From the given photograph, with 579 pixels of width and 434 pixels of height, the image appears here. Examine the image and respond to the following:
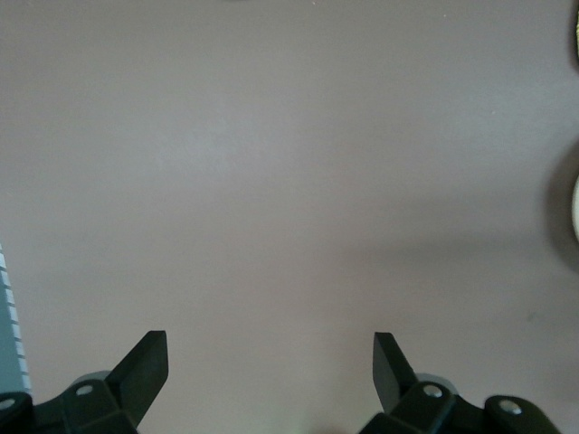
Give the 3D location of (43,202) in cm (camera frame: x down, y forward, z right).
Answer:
(-3.6, 69.4, -49.7)

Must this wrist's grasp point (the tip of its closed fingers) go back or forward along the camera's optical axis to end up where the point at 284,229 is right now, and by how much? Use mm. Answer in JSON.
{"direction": "forward", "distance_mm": 495}

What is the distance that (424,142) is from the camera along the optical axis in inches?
24.23

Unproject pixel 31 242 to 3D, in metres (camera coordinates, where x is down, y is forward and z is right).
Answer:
(0.045, 0.709, -0.533)

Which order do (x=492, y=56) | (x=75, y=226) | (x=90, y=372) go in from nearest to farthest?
(x=492, y=56)
(x=75, y=226)
(x=90, y=372)

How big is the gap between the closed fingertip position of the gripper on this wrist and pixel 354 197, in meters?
0.501

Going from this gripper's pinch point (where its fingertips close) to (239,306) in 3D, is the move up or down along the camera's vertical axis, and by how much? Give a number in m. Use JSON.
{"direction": "down", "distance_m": 0.107}

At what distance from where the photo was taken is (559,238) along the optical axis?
0.619 meters

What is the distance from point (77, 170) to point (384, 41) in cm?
61.8

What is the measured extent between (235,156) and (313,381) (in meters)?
0.467

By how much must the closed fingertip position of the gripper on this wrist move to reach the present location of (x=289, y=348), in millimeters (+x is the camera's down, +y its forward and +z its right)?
(191, 530, 4)

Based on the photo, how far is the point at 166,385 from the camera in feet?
2.402

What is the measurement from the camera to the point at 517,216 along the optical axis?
2.034 ft

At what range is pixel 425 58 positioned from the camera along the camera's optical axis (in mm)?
595

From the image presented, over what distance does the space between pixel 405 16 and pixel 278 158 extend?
322 mm

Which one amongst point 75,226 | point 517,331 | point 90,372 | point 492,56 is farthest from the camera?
point 90,372

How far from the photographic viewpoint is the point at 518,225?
622mm

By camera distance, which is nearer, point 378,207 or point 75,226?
point 378,207

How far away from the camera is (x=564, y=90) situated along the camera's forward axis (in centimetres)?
58.4

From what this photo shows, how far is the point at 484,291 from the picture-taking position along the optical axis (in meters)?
0.645

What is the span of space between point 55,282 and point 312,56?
67.8cm

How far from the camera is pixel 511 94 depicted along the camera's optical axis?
59.1 cm

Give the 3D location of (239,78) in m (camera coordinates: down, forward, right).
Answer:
(-0.256, 0.626, -0.095)

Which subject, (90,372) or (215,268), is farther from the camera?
(90,372)

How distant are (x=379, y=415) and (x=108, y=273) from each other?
2.401ft

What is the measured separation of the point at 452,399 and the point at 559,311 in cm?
70.7

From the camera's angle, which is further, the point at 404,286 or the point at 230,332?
the point at 230,332
